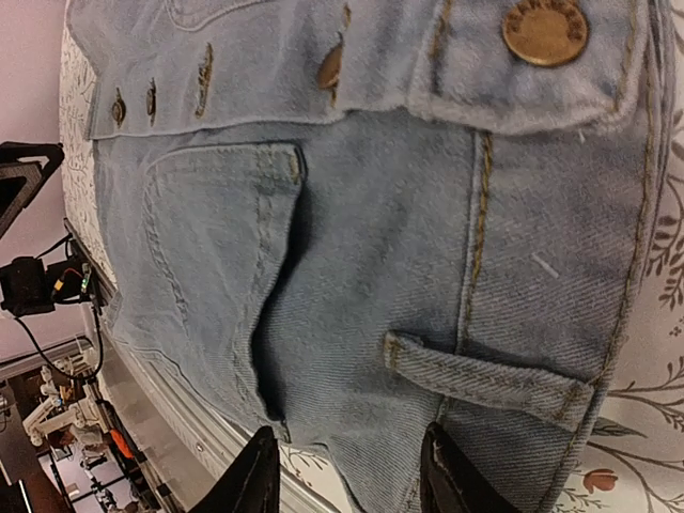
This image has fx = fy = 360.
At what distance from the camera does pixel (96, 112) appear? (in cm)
Approximately 26.1 centimeters
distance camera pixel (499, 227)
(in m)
Approximately 0.074 meters
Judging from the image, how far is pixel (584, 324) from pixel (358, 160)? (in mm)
Approximately 71 millimeters
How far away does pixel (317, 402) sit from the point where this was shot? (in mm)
Approximately 124 millimeters
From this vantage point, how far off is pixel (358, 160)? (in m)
Approximately 0.097 meters
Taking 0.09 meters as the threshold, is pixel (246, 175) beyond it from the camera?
Yes
